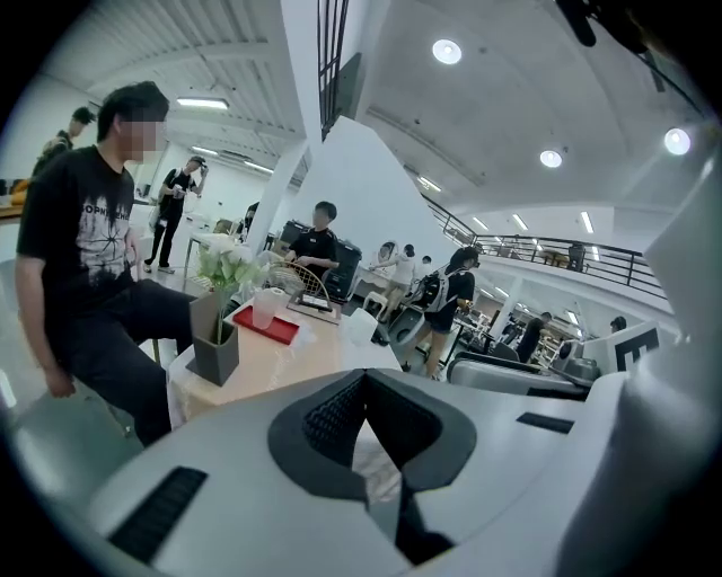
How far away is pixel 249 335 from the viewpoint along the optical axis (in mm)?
423

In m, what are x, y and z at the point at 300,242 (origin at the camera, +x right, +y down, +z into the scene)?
(-0.631, -0.450, 1.654)

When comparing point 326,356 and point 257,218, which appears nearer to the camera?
point 326,356

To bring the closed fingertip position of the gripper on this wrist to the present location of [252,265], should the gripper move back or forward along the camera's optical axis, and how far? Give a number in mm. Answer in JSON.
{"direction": "forward", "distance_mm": 232}

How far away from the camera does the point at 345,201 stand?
10.378ft

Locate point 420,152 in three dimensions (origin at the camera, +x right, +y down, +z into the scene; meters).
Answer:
(1.827, -4.264, 4.427)

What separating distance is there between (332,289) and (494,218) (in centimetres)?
560.5

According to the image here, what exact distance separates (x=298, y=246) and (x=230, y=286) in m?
1.451

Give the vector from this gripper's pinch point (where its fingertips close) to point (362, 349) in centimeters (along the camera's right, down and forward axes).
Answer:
(-0.7, 18.6, 51.2)

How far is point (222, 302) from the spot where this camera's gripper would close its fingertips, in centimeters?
35.4

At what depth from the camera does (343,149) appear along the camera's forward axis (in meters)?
2.881

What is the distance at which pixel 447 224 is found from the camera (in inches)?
196.96

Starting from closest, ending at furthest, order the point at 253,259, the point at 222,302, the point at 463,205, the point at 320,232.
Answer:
the point at 222,302, the point at 253,259, the point at 320,232, the point at 463,205

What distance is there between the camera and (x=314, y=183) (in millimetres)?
2956

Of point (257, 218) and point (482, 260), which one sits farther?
point (482, 260)

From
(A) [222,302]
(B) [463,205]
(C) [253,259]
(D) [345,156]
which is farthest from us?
(B) [463,205]

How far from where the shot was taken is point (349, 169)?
301.8 cm

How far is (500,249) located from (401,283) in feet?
13.608

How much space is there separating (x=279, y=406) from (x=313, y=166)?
12.559 ft

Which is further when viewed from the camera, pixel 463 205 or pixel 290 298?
pixel 463 205

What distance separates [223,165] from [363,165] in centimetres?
413.8

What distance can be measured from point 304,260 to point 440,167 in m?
5.606

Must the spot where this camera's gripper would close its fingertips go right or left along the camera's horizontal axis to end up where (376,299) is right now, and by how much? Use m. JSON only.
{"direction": "right", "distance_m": 0.238}

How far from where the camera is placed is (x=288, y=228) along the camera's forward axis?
2487mm

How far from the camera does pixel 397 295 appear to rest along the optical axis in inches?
118.33

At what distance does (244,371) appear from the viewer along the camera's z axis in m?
0.308

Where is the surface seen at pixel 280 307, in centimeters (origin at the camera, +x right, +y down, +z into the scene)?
(-33.5, 8.3, 65.3)
